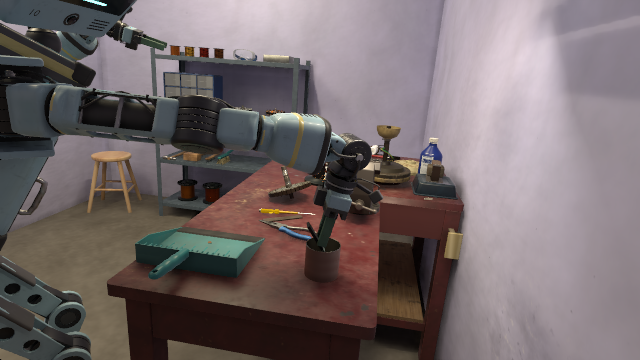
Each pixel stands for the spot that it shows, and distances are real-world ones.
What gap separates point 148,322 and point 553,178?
0.911m

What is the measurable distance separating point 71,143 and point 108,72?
2.311 feet

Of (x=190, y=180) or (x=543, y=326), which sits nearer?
(x=543, y=326)

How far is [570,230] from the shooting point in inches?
26.55

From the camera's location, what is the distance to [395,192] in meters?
1.527

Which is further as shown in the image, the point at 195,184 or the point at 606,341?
the point at 195,184

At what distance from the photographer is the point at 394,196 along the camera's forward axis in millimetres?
1474

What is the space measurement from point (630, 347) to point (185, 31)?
10.776 feet

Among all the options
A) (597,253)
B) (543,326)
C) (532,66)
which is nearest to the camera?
(597,253)

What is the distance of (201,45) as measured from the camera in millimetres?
3037

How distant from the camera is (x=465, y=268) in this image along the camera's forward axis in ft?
4.372

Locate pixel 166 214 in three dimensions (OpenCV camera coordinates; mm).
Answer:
(-1271, 286, 3065)

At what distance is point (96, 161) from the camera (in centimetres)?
294.6

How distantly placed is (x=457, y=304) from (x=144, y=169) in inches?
118.54

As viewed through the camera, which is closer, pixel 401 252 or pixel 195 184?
pixel 401 252

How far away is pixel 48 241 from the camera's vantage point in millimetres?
2483

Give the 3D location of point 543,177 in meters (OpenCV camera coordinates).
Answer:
(0.486, -0.005, 0.805)

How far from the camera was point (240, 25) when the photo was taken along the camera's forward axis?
9.658ft

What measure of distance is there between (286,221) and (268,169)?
0.627 meters

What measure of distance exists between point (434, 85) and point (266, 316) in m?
2.371

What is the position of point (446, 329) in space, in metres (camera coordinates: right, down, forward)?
(0.516, 0.609, 1.509)

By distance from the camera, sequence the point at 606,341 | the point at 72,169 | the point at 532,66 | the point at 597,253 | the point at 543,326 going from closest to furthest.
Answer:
the point at 606,341 < the point at 597,253 < the point at 543,326 < the point at 532,66 < the point at 72,169

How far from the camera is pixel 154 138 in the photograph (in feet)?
2.184
